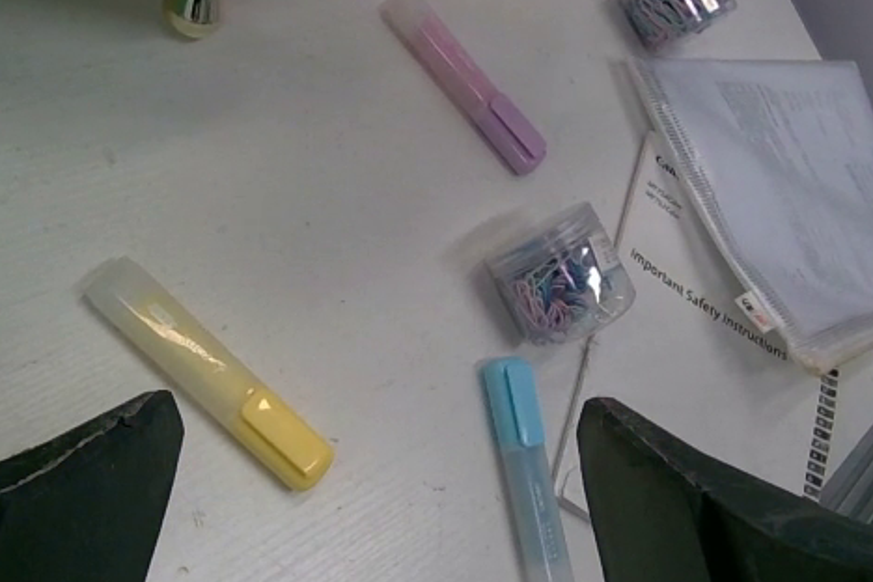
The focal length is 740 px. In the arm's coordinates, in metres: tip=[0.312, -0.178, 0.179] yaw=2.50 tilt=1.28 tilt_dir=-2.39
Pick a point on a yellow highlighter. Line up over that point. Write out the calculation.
Yellow highlighter: pixel (124, 293)
Spot straight below the gripper: (181, 497)
Offset right in the image ≈ -0.033 m
Offset up in the image ≈ 0.073 m
Image right, in the arm's axes = (cos(yaw), sin(yaw)) = (cos(2.50), sin(2.50)) = (-0.801, 0.598)
Image up, in the arm's axes = (-sin(yaw), cos(yaw)) = (-0.598, -0.801)
Move = offset right * image right + offset up * image up = -0.033 * (-0.801, 0.598) + 0.073 * (-0.598, -0.801) = (-0.017, -0.078) m
New position = tip + move = (0.312, -0.178) + (-0.017, -0.078) = (0.295, -0.256) m
Distance to move = sqrt((-0.017)^2 + (-0.078)^2) = 0.080 m
Lined up before moving (within 0.02 m)? 0.080 >= 0.02, so no
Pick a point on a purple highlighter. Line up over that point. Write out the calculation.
Purple highlighter: pixel (500, 122)
Spot straight below the gripper: (181, 497)
Offset right in the image ≈ 0.146 m
Offset up in the image ≈ 0.208 m
Image right, in the arm's axes = (cos(yaw), sin(yaw)) = (cos(2.50), sin(2.50)) = (-0.801, 0.598)
Image up, in the arm's axes = (-sin(yaw), cos(yaw)) = (-0.598, -0.801)
Move = offset right * image right + offset up * image up = 0.146 * (-0.801, 0.598) + 0.208 * (-0.598, -0.801) = (-0.241, -0.079) m
New position = tip + move = (0.312, -0.178) + (-0.241, -0.079) = (0.071, -0.257) m
Distance to move = sqrt((-0.241)^2 + (-0.079)^2) = 0.254 m
Lined up before moving (within 0.02 m)? 0.254 >= 0.02, so no
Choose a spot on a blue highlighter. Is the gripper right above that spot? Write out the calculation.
Blue highlighter: pixel (510, 379)
Spot straight below the gripper: (181, 497)
Offset right in the image ≈ 0.147 m
Offset up in the image ≈ 0.062 m
Image right, in the arm's axes = (cos(yaw), sin(yaw)) = (cos(2.50), sin(2.50)) = (-0.801, 0.598)
Image up, in the arm's axes = (-sin(yaw), cos(yaw)) = (-0.598, -0.801)
Move = offset right * image right + offset up * image up = 0.147 * (-0.801, 0.598) + 0.062 * (-0.598, -0.801) = (-0.155, 0.038) m
New position = tip + move = (0.312, -0.178) + (-0.155, 0.038) = (0.157, -0.140) m
Distance to move = sqrt((-0.155)^2 + 0.038^2) = 0.160 m
Lined up (within 0.02 m)? 0.160 >= 0.02, so no
